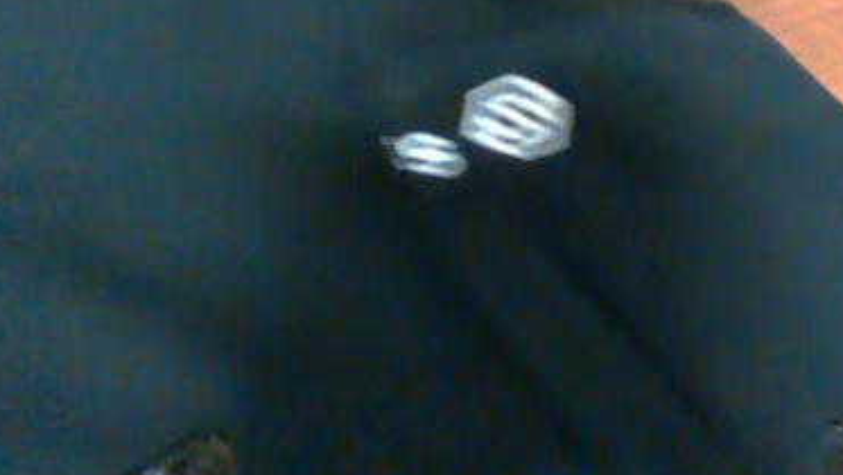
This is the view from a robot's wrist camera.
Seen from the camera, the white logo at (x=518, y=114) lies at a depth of 167mm.
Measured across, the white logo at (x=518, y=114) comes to 25mm.
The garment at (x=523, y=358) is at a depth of 158mm.
